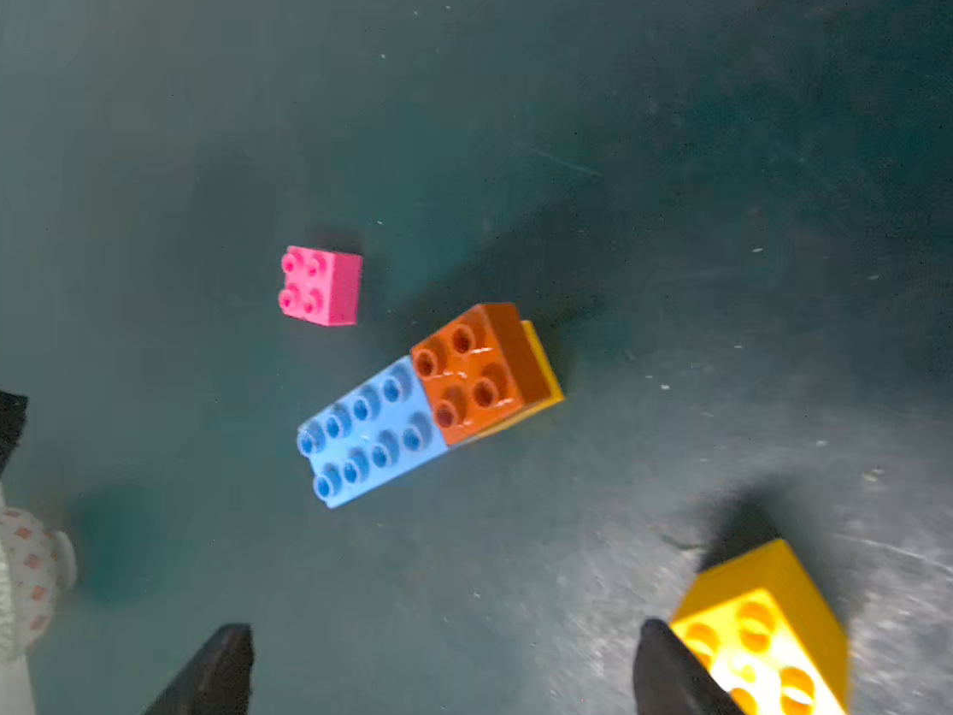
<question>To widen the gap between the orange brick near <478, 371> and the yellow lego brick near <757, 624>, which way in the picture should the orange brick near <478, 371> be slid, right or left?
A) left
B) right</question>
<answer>A</answer>
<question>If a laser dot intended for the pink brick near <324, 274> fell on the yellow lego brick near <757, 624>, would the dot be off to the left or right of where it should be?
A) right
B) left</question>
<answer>A</answer>
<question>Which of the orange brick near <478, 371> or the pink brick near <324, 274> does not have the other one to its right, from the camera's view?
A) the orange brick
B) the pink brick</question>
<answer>A</answer>
